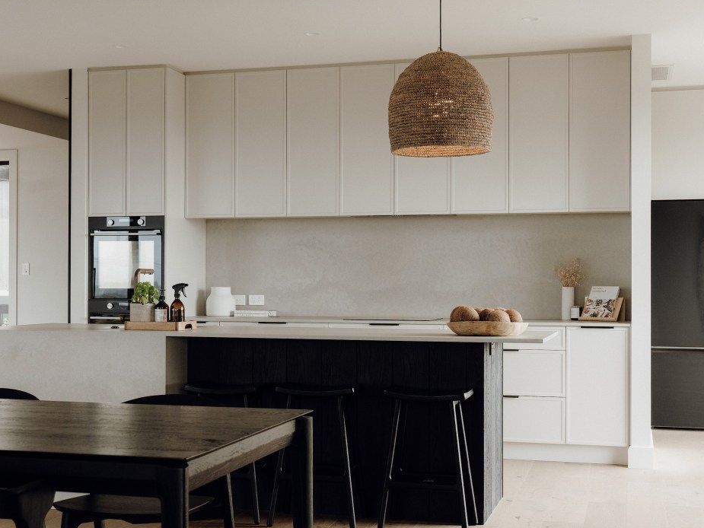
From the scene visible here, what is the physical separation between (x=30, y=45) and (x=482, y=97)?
323 cm

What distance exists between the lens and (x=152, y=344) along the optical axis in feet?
14.3

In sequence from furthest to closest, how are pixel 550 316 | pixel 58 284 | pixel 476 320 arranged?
pixel 58 284 → pixel 550 316 → pixel 476 320

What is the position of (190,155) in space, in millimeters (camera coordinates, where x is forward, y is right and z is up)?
(6786, -1162, 781)

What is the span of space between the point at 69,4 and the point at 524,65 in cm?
291

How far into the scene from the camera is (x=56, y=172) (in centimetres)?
872

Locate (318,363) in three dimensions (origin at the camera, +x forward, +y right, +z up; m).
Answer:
(4.43, -0.16, -0.47)

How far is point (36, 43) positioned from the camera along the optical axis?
19.4 feet

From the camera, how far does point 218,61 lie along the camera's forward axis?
6450 millimetres

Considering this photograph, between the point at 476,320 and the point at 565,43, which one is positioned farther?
the point at 565,43

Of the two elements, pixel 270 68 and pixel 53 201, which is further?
pixel 53 201

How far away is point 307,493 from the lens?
2.53 meters

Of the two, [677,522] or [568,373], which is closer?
[677,522]

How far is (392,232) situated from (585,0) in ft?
7.57

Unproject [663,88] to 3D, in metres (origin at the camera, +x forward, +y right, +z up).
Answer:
(7.41, 2.38, 1.34)

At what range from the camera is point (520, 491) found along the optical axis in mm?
5077

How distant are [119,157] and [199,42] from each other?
1.11 m

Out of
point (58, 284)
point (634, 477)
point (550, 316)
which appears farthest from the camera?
point (58, 284)

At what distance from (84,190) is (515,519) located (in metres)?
3.83

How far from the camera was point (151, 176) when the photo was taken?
652 cm

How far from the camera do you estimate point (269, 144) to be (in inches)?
262

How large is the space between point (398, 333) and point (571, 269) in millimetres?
2503

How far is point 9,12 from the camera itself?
5249 millimetres
